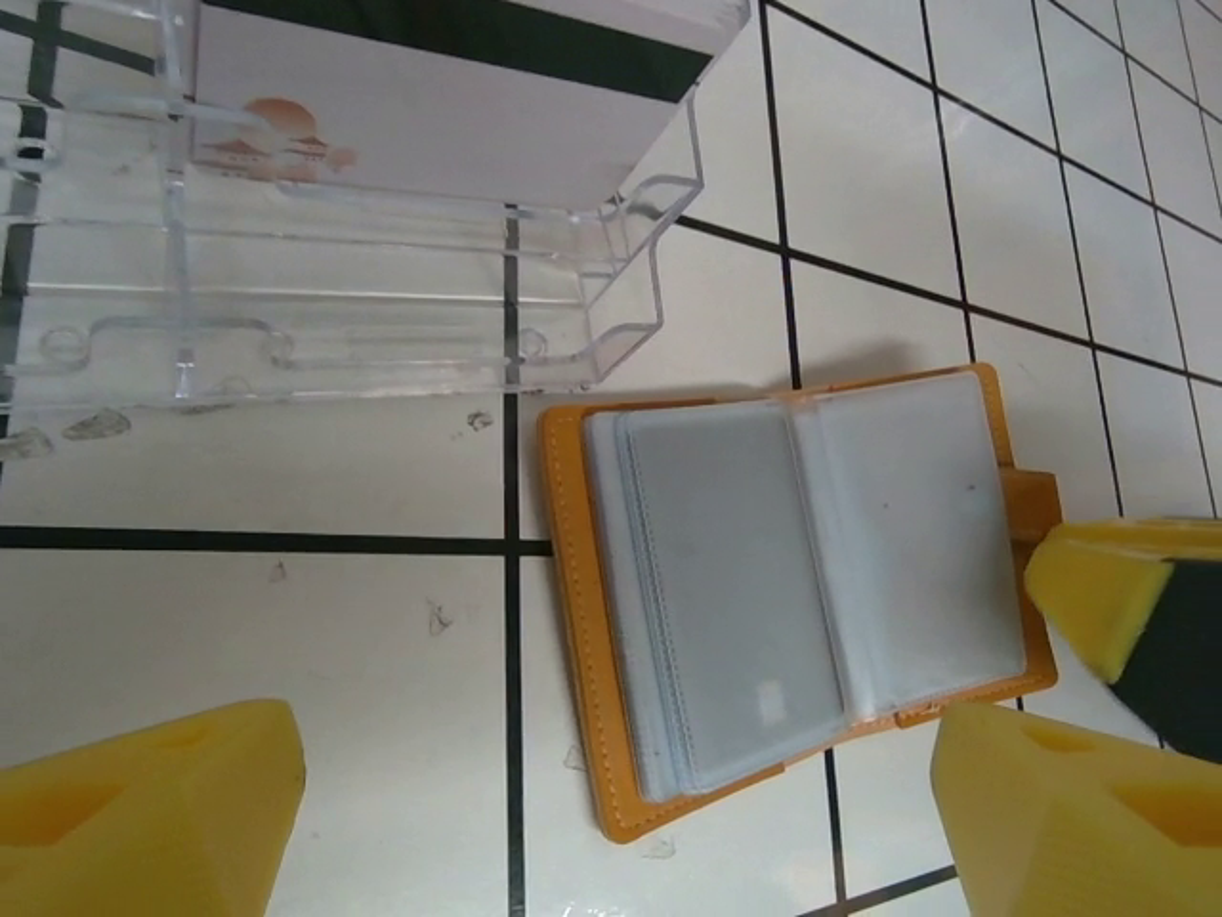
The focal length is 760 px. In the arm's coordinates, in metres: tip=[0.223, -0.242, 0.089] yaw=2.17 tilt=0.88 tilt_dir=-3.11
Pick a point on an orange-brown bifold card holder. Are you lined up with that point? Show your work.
Orange-brown bifold card holder: at (791, 568)
Going straight down, the gripper lands at: (405, 701)
Gap right in the picture ≈ 0.102 m
Gap up in the picture ≈ 0.034 m
Picture right, in the arm's axes = (cos(yaw), sin(yaw)) = (cos(2.17), sin(2.17)) = (-0.564, 0.826)
Picture up, in the arm's axes = (-sin(yaw), cos(yaw)) = (-0.826, -0.564)
Move = gap right × picture right + gap up × picture up = 0.102 × (-0.564, 0.826) + 0.034 × (-0.826, -0.564) = (-0.086, 0.065) m
Target = tip + move = (0.223, -0.242) + (-0.086, 0.065) = (0.137, -0.177) m
Length of the move = √((-0.086)² + 0.065²) = 0.108 m
Lined up (within 0.02 m)? 0.108 ≥ 0.02, so no
